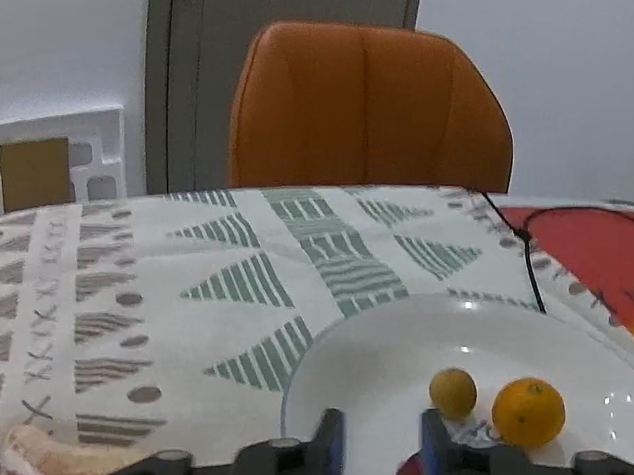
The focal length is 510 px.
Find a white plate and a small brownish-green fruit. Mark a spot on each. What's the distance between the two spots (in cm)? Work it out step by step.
White plate: at (632, 385), depth ≈ 27.2 cm
Small brownish-green fruit: at (452, 391), depth ≈ 26.5 cm
Gap across the image ≈ 10.8 cm
Depth gap = 27.2 − 26.5 = 0.7 cm
Total distance = √(gap across the image² + depth gap²) = √(10.8² + 0.7²) = 10.8 cm
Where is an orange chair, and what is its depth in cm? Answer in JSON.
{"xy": [370, 107], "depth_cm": 76.8}
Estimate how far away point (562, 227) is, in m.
0.554
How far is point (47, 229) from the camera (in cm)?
37.8
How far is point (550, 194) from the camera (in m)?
1.169
